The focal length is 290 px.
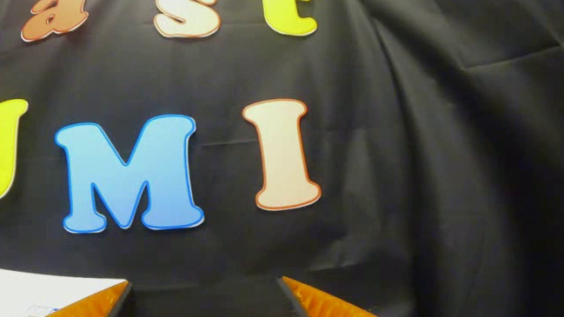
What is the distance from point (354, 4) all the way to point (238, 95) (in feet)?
1.91

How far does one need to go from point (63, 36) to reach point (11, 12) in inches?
12.23

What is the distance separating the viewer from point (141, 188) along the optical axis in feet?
1.97

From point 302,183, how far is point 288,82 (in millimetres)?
313

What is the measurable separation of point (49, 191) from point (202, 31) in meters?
0.65

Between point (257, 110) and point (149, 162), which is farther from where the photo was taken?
point (257, 110)

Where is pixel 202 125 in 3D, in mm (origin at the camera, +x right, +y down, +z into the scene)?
(-195, -95, 669)

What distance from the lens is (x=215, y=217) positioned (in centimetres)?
65.3

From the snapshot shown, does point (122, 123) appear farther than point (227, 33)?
No

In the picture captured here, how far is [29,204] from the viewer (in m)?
0.47

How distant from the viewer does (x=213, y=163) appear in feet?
2.18

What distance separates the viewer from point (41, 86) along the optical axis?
495 mm

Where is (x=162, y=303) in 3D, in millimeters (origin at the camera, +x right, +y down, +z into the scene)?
(-270, 415, 556)

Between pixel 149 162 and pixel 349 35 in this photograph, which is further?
pixel 349 35

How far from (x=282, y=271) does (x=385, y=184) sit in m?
0.38

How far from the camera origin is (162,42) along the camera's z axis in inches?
25.25

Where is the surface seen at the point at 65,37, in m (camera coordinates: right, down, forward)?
(-0.563, -0.404, 0.526)

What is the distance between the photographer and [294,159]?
0.72 m

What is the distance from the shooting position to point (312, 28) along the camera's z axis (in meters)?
0.79

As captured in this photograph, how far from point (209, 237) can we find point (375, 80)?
2.225ft

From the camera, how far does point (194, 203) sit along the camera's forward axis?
641 mm
